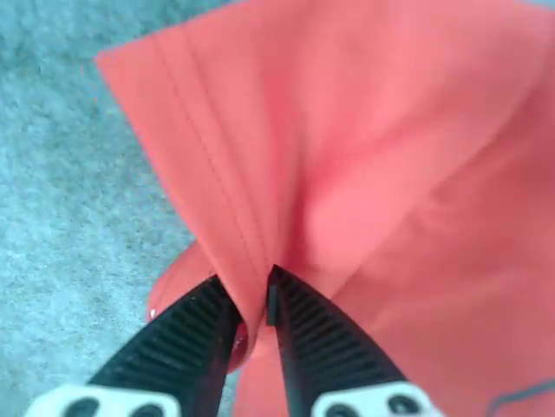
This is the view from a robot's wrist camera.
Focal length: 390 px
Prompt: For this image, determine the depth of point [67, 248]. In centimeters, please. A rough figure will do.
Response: 15 cm

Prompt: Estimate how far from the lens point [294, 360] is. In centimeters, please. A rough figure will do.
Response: 9 cm

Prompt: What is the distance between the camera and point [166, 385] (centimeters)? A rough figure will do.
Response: 8 cm

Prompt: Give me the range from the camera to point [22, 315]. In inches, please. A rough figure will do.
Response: 7 in

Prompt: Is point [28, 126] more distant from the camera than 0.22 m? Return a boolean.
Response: false

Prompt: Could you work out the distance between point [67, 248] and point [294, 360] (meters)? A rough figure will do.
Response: 0.11 m

